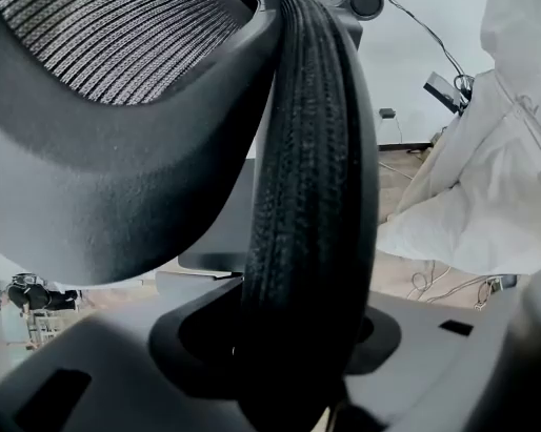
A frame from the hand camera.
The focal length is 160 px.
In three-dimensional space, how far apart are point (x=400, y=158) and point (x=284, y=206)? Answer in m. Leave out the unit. 1.241
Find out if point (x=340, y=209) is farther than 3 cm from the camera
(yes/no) Yes
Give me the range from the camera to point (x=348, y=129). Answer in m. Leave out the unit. 0.055
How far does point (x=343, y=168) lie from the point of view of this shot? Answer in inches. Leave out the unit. 2.2
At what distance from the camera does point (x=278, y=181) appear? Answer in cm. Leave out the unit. 6.1
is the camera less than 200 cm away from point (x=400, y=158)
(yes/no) Yes
